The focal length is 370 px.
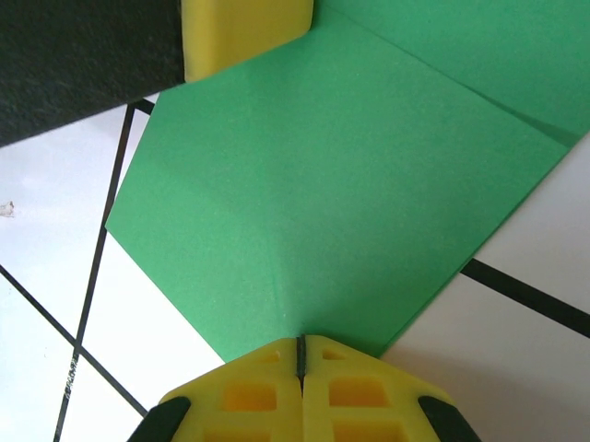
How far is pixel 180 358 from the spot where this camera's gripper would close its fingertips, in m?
0.048

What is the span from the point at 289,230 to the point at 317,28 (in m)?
0.049

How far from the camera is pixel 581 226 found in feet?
0.213

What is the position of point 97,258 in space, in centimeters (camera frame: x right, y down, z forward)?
(-7.3, 1.2, 13.4)

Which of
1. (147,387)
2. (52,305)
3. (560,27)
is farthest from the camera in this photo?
(52,305)

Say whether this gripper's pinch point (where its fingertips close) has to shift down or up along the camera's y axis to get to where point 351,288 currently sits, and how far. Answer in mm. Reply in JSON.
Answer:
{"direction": "up", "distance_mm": 19}

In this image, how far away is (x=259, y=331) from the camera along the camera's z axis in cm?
10.2

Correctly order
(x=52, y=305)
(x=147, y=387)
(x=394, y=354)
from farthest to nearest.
(x=52, y=305)
(x=147, y=387)
(x=394, y=354)

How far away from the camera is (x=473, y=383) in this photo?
7.7 cm

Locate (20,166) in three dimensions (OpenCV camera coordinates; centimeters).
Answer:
(-11.6, -2.5, 15.2)

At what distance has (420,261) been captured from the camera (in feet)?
0.259

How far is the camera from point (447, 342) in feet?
0.256

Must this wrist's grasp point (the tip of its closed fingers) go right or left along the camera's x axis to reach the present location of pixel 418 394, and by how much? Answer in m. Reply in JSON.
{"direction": "right", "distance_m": 0.020}

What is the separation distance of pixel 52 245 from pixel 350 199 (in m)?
0.129

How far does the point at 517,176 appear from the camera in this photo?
68mm

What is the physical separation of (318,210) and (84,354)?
0.119 meters

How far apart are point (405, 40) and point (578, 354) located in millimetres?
70

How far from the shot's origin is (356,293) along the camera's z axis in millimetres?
87

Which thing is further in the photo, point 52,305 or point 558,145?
point 52,305

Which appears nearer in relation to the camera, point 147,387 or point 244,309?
point 244,309

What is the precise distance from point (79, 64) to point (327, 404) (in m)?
0.066

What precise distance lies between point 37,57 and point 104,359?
12.2cm

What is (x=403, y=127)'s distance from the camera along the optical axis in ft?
0.255

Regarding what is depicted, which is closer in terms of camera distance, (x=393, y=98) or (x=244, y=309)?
(x=393, y=98)

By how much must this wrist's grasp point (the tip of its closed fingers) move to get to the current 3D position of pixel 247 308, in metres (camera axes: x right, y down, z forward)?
(-0.015, -0.011, 0.010)

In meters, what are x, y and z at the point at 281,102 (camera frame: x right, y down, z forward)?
(-0.003, -0.030, 0.091)

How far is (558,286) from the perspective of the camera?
0.222 feet
